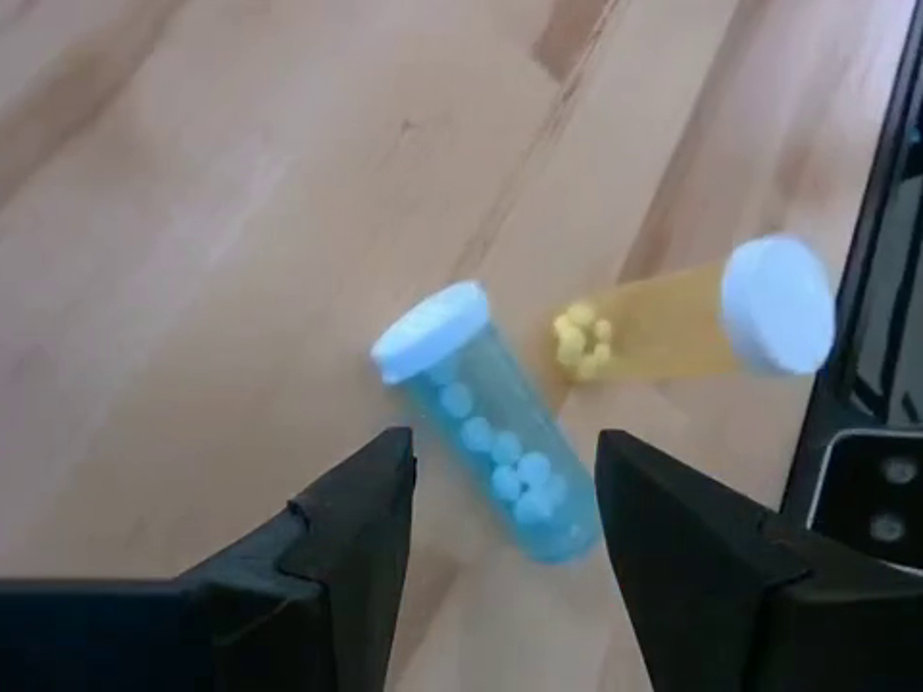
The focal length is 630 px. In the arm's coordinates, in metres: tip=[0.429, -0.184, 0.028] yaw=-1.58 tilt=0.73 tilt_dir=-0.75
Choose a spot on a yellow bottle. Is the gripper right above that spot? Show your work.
Yellow bottle: pixel (727, 316)
Going straight down, the gripper lands at: (416, 459)
Gap right in the picture: about 0.035 m
Gap up in the picture: about 0.026 m
Picture right, in the arm's axes = (cos(yaw), sin(yaw)) = (cos(-1.58), sin(-1.58)) = (-0.009, -1.000)
Picture up, in the arm's axes = (-sin(yaw), cos(yaw)) = (1.000, -0.009)
Move = gap right * picture right + gap up * picture up = 0.035 * (-0.009, -1.000) + 0.026 * (1.000, -0.009) = (0.026, -0.035) m
New position = tip + move = (0.429, -0.184) + (0.026, -0.035) = (0.455, -0.219) m
Length of the move = sqrt(0.026^2 + (-0.035)^2) = 0.044 m
Lined up (within 0.02 m)? 0.044 >= 0.02, so no
